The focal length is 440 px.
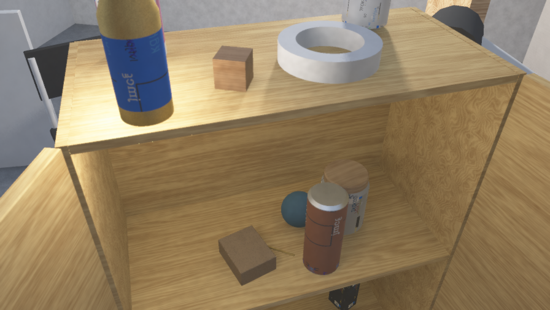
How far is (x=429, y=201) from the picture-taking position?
26.64 inches

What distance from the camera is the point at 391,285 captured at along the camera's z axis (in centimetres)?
85.3

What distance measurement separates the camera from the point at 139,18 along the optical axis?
0.329 meters

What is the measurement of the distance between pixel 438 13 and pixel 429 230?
401mm

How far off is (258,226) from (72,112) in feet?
1.202

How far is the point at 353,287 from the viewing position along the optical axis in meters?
0.864

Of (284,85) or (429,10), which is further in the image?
(429,10)

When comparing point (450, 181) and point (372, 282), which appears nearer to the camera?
point (450, 181)

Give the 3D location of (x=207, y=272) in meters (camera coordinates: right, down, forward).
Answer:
(-0.096, 0.167, 0.620)

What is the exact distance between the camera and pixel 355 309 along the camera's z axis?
2.985 feet

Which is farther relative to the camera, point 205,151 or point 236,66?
point 205,151

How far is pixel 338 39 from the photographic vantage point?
51.7cm

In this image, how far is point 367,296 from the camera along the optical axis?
93.4 cm

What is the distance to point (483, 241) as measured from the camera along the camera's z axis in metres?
0.583

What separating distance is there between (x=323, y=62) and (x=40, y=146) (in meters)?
2.538

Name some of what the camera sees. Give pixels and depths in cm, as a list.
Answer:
- box (247, 254): 60.9 cm
- can (325, 227): 55.5 cm
- block (233, 68): 42.0 cm

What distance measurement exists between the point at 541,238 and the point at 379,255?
220 millimetres

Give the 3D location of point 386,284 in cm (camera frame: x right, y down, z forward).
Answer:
(22.4, 25.9, 87.3)
